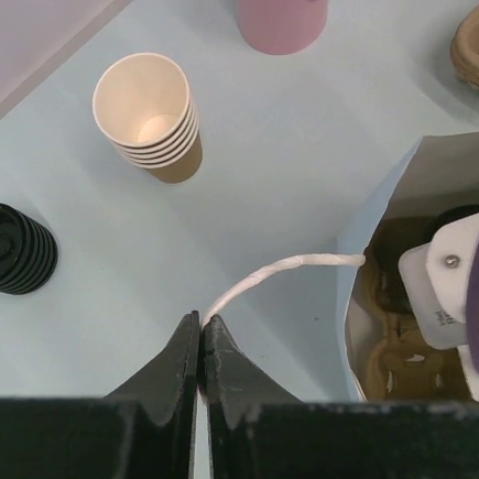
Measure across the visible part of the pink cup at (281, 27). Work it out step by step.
Real size ≈ 9.6 cm
Edge pixels: (239, 27), (323, 27)
Size in the image = 323 − 239 = 84 px
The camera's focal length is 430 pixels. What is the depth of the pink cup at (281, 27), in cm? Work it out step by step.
Distance from the camera = focal length × real size / size in the image = 430 × 9.6 / 84 = 49.1 cm
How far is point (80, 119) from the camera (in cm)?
53.8
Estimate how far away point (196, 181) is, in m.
0.498
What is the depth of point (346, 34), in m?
0.495
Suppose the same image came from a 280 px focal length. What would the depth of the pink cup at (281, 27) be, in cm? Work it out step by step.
Distance from the camera = focal length × real size / size in the image = 280 × 9.6 / 84 = 32.0 cm
